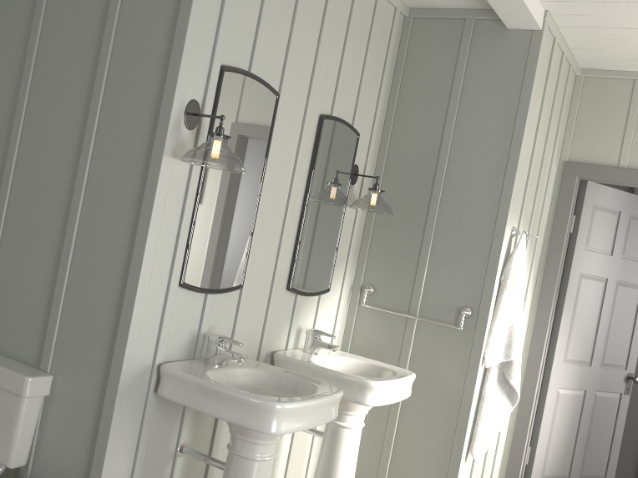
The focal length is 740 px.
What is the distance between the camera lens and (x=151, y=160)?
2535mm

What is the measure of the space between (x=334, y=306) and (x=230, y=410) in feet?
4.87

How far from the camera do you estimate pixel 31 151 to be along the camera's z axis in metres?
2.83

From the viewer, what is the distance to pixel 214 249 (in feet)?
9.37

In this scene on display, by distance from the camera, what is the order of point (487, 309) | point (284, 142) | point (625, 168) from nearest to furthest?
point (284, 142) < point (487, 309) < point (625, 168)

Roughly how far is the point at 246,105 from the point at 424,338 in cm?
167

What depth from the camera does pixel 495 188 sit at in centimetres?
378

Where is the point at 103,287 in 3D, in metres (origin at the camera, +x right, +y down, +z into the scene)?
(-0.77, 0.17, 2.61)

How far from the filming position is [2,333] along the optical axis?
111 inches

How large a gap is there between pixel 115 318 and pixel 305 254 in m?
1.16

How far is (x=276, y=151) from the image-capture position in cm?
316

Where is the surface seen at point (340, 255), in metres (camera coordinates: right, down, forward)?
(0.11, 0.09, 3.88)

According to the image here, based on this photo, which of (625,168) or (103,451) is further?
(625,168)

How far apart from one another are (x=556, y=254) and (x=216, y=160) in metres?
2.81

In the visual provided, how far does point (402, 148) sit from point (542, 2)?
100 centimetres

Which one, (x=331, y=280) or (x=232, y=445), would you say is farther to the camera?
(x=331, y=280)

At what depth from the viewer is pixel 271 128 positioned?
3.06 meters

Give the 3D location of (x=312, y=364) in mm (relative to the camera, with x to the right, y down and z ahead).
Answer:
(-30, 554, 3281)

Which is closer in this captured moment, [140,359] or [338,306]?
[140,359]

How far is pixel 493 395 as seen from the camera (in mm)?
3852

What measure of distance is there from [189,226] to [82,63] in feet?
2.44

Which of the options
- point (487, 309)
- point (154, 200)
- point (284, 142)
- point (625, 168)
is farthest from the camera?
point (625, 168)

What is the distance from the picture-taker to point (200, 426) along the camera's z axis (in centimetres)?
302
